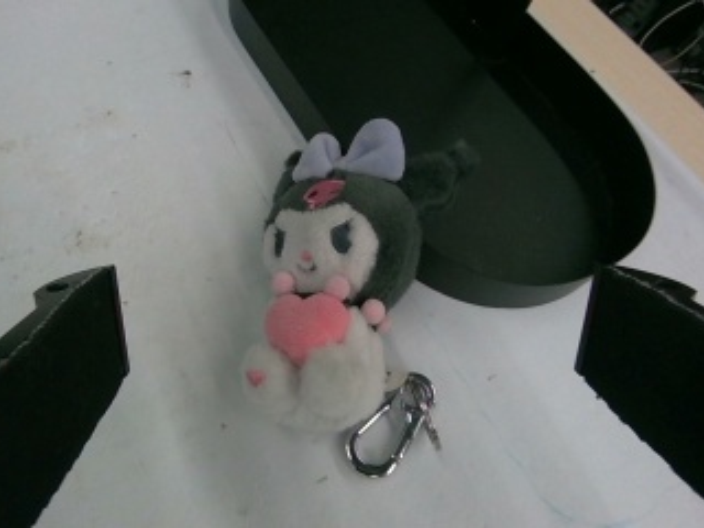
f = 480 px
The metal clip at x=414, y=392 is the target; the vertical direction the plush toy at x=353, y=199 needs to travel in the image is down.
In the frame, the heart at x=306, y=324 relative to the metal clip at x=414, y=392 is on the left.
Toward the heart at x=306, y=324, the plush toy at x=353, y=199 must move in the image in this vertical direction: down.
